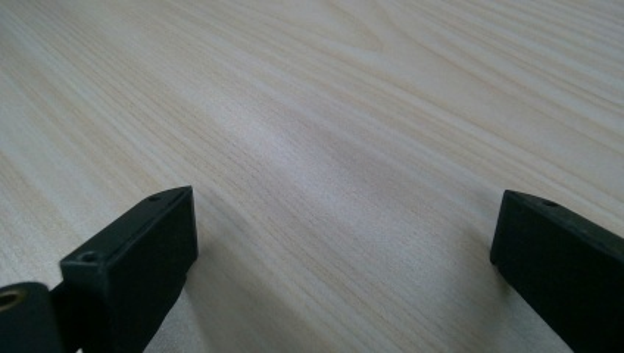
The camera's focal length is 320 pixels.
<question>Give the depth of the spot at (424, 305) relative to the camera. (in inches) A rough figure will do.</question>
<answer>4 inches.</answer>
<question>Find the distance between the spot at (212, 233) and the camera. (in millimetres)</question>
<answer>102 millimetres.</answer>
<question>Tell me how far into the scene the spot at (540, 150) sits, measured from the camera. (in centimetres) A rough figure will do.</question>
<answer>12 centimetres.</answer>
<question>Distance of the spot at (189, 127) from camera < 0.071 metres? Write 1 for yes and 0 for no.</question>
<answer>0</answer>
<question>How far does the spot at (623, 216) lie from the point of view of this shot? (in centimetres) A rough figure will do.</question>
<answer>10 centimetres.</answer>
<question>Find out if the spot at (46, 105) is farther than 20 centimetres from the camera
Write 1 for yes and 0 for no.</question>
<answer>0</answer>
